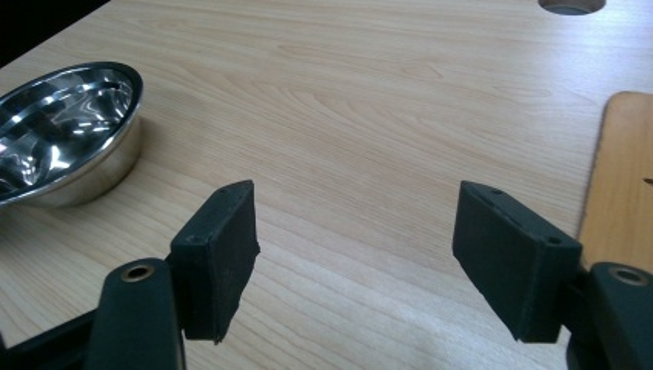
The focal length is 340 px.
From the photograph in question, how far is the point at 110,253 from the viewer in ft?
0.672

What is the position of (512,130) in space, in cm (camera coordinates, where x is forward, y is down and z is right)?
(21.3, -3.5, 11.9)

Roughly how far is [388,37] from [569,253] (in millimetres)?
275

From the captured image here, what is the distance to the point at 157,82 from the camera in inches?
12.47

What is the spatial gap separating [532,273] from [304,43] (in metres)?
0.297

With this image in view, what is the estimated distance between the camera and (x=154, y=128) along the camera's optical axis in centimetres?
27.3

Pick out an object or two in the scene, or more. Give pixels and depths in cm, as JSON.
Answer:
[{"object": "bowl", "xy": [62, 131], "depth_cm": 26.3}]

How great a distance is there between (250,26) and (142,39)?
0.131 meters

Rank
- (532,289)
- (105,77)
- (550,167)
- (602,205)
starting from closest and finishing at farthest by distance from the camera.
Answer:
(532,289) → (602,205) → (550,167) → (105,77)

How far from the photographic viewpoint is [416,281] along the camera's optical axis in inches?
6.53

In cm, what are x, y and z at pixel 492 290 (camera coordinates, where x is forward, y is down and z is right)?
(8.3, 2.6, 4.1)

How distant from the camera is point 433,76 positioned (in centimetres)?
25.7

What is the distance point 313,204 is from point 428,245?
0.231 feet

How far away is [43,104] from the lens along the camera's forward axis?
25.9 centimetres

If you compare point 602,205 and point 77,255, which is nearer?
point 602,205

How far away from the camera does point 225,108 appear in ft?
0.898

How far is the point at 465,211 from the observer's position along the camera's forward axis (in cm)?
9.4

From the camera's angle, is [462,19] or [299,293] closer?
[299,293]
